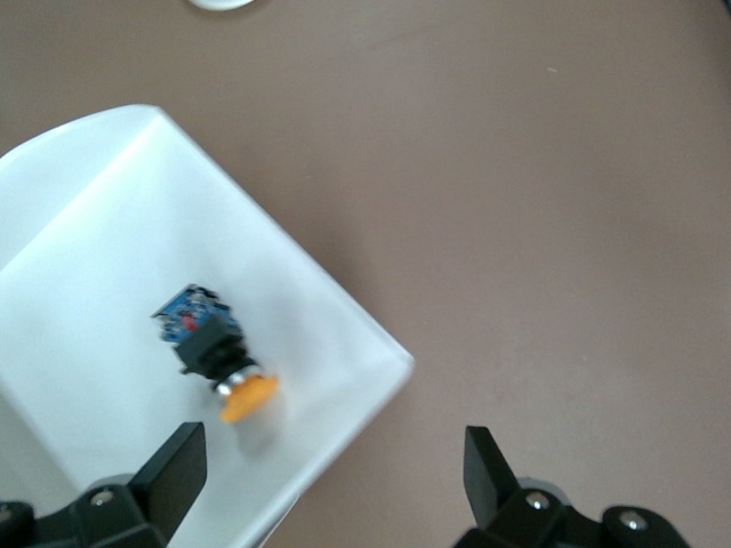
camera-to-surface at 104,388 distance (millimeters): 304
depth gap the surface at 53,79 vs the surface at 375,155 (millimeters): 83
the surface at 41,144 distance from viewpoint (millimeters): 288
the surface at 240,391 distance from viewpoint (millimeters): 260
the surface at 612,380 camera distance (millimeters): 445
d(the surface at 41,144, the surface at 240,391) (millimeters): 210
distance from camera to the surface at 675,21 (millimeters): 499
